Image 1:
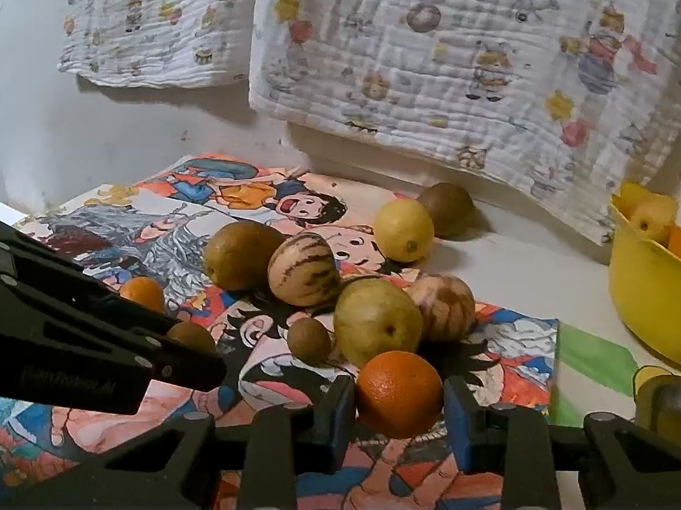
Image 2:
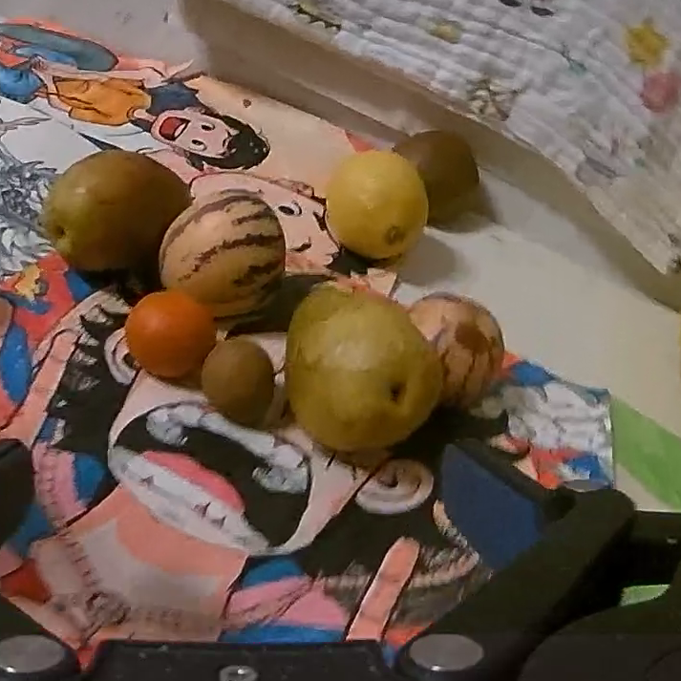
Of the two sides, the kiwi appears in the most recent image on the left.
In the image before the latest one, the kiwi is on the right.
